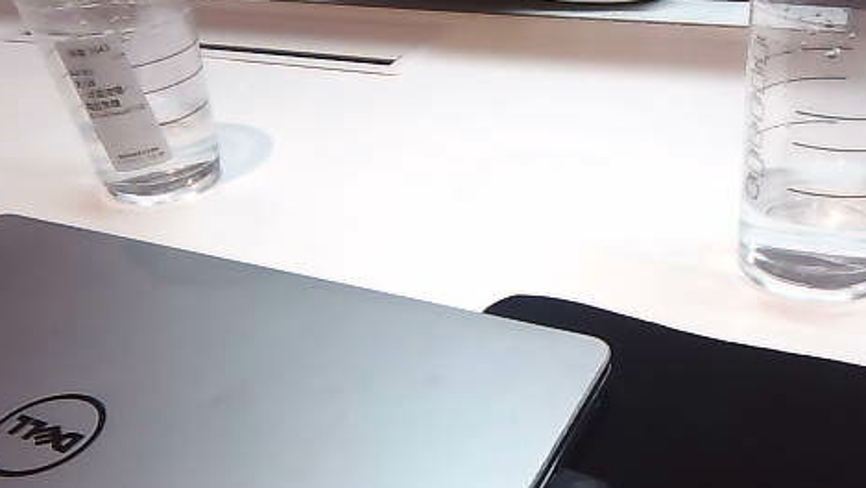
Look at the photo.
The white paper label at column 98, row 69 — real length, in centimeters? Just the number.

6.7

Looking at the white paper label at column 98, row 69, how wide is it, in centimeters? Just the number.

2.8

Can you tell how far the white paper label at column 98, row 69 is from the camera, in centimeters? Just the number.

41.1

